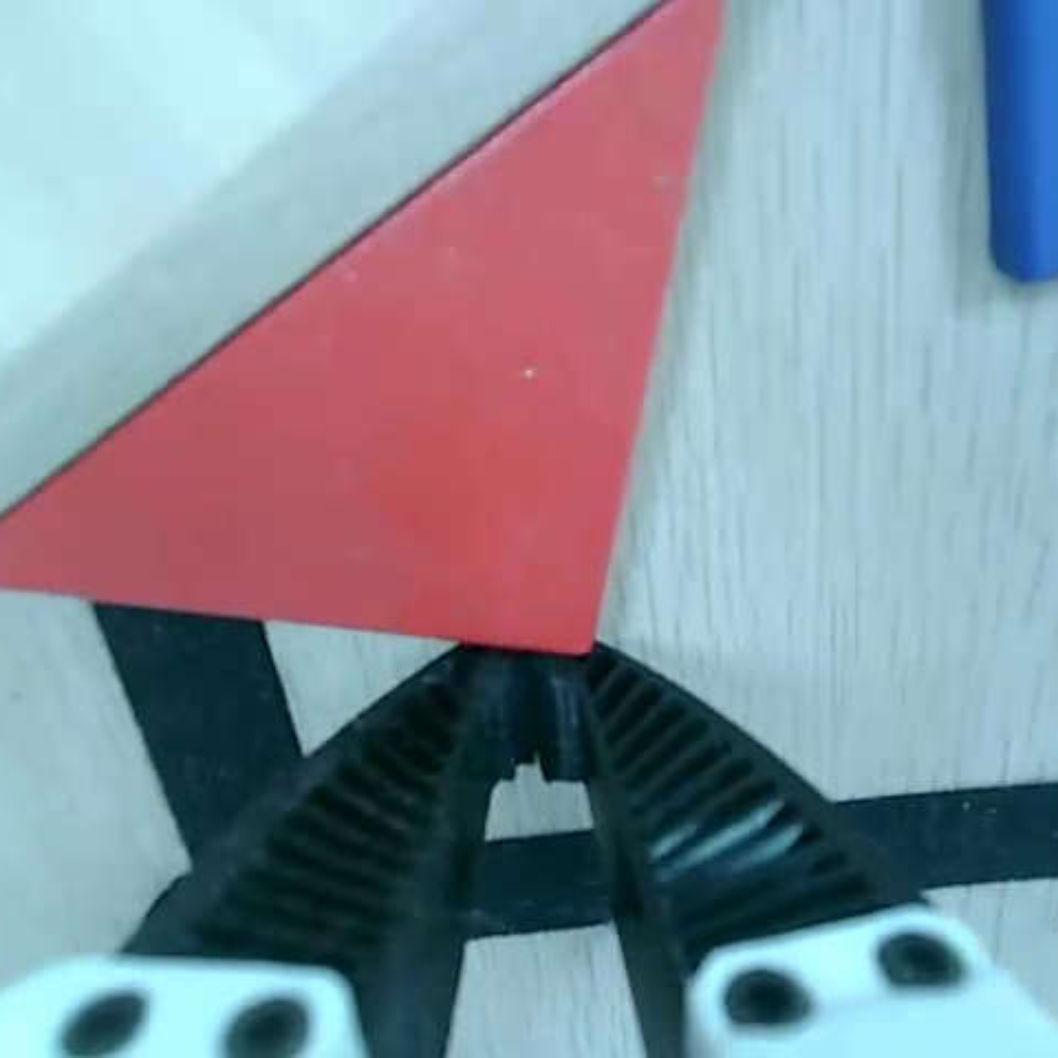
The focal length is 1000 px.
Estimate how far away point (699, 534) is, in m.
0.113
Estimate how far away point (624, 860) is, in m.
0.094
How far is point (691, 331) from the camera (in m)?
0.103
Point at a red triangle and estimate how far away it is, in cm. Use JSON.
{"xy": [428, 439], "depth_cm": 10.6}
